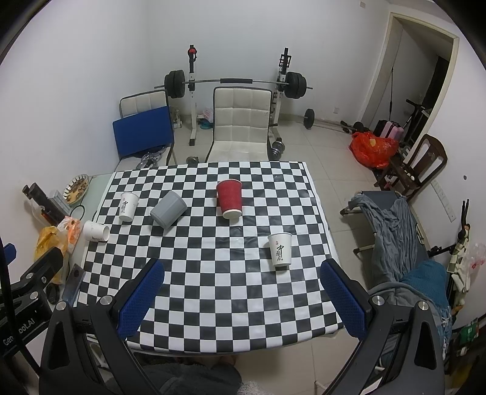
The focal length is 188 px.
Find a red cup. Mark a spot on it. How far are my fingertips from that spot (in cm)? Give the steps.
Where the fingertips would meet: at (243, 257), depth ≈ 12.9 cm
Red cup: at (230, 198), depth ≈ 59.3 cm
Ahead = object depth - fingertip depth = 59.3 - 12.9 = 46.4 cm
Right of the fingertips ≈ -3.9 cm
Down from the fingertips ≈ -5.9 cm
Straight-line distance = sqrt(ahead^2 + right^2 + down^2) = sqrt(46.4^2 + (-3.9)^2 + (-5.9)^2) = 46.9 cm
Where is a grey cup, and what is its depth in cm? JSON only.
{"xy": [168, 209], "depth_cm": 55.1}
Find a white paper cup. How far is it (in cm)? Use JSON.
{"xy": [96, 231], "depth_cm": 49.2}
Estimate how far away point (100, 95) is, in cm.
80.3
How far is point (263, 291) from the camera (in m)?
0.492
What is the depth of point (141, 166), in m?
1.177
